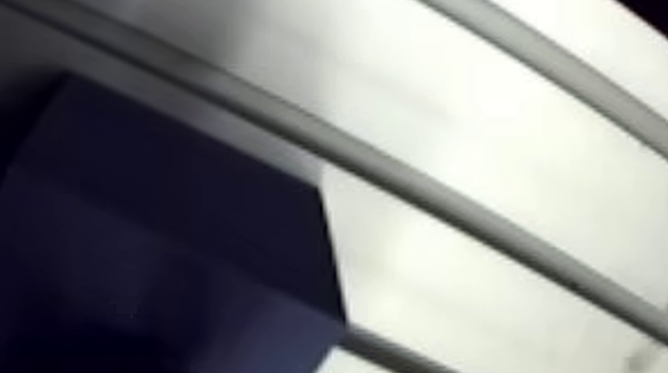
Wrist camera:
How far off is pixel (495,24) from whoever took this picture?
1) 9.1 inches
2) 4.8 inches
1

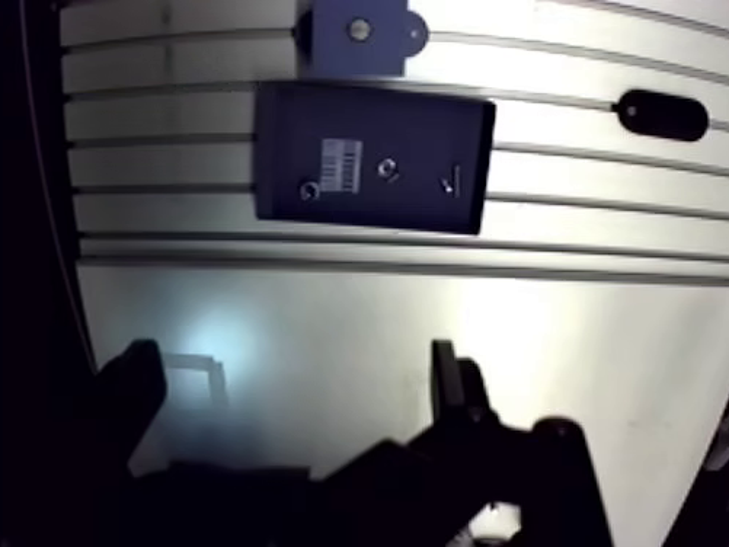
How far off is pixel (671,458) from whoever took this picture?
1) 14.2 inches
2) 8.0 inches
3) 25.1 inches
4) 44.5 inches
3

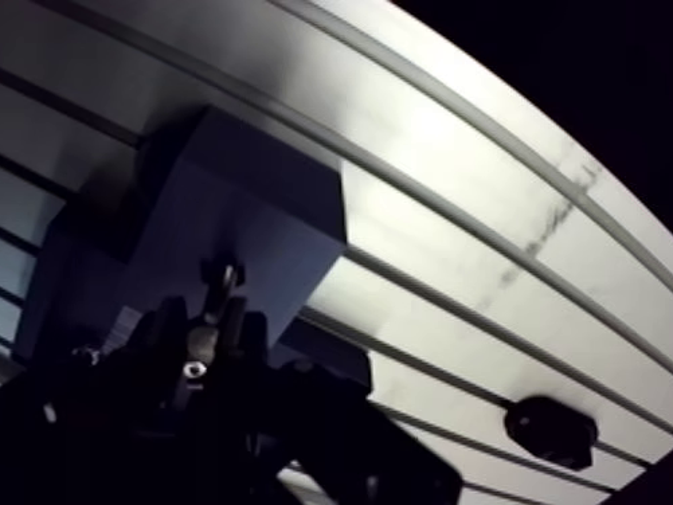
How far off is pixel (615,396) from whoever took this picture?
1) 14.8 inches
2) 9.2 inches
1

